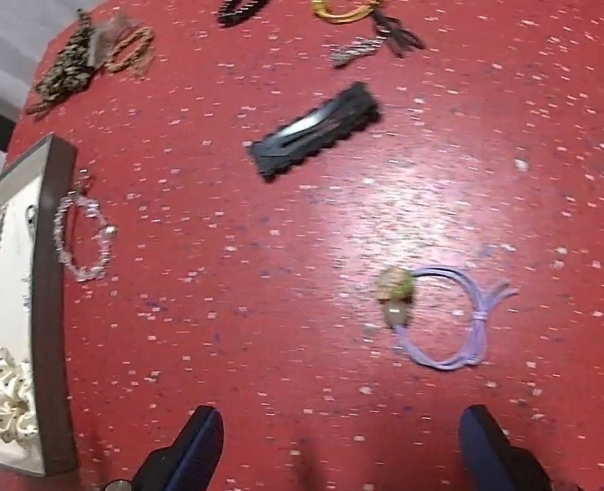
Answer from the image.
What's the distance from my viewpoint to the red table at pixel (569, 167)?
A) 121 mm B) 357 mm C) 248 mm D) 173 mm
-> D) 173 mm
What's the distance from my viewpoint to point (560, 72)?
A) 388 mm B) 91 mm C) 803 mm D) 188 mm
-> D) 188 mm
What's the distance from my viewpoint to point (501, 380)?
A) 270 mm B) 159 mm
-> B) 159 mm
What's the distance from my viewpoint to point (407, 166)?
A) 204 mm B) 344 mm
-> A) 204 mm
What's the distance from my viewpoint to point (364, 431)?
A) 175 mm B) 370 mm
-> A) 175 mm
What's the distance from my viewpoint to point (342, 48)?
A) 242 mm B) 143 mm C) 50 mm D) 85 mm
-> A) 242 mm
